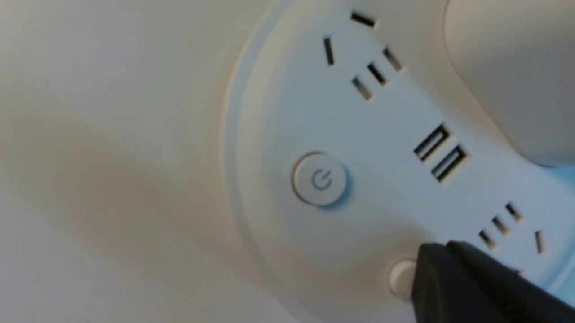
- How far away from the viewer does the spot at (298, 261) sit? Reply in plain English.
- Somewhere near 11.5 centimetres.
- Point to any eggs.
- I don't see any eggs in this image.
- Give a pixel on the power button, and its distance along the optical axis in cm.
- (320, 179), 11.2 centimetres
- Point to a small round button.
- (399, 278)
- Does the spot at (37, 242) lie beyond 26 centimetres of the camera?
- No.
